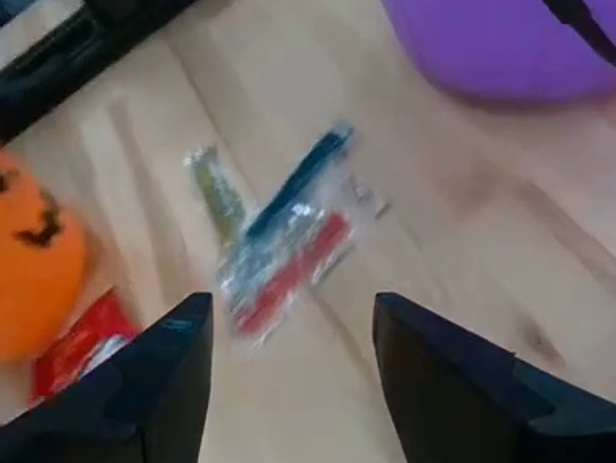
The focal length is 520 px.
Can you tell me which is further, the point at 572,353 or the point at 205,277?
the point at 205,277

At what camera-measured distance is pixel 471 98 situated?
0.297 meters

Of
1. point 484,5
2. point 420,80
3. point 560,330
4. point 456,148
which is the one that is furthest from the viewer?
point 420,80

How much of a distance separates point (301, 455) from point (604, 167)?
0.638ft

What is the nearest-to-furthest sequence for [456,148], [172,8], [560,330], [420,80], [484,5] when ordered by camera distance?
[484,5] < [560,330] < [456,148] < [420,80] < [172,8]

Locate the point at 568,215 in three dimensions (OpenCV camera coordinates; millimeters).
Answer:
(119, -7, 251)

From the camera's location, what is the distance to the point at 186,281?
30.7cm

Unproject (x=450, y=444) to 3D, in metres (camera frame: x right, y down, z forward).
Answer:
(0.021, 0.031, 0.079)

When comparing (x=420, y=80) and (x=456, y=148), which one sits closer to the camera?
(x=456, y=148)

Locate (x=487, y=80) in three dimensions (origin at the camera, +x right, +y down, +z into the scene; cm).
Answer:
(8.5, -7.2, 25.7)

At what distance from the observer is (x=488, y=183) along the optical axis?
271 millimetres

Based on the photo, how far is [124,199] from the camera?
356mm

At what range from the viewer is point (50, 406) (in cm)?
5.9

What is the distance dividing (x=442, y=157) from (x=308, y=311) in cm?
10.9

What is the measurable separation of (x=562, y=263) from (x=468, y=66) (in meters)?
0.100

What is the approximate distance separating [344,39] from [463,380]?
313 mm

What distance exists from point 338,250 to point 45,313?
7.03 inches

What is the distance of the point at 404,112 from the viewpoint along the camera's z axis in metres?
0.307

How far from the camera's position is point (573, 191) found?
10.07 inches

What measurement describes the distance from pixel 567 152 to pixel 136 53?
33.4 cm

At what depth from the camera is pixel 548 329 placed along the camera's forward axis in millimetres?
233

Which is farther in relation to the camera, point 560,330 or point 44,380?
point 44,380

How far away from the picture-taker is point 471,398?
7.3 cm
